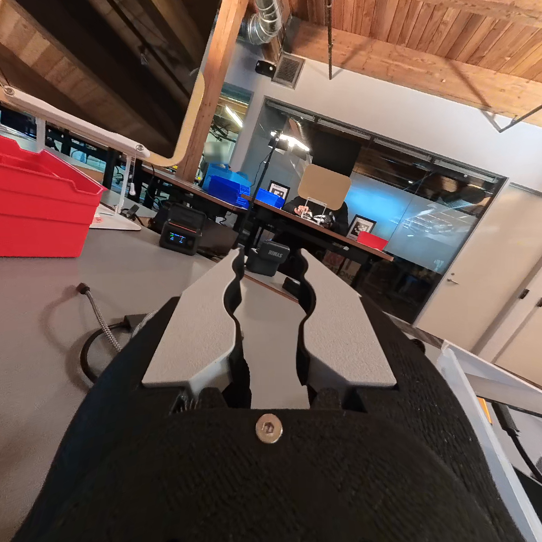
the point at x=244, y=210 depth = 194.3 cm.
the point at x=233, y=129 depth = 398.8 cm.
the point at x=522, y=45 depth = 244.9 cm.
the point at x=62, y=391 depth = 15.2 cm.
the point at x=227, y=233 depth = 62.8 cm.
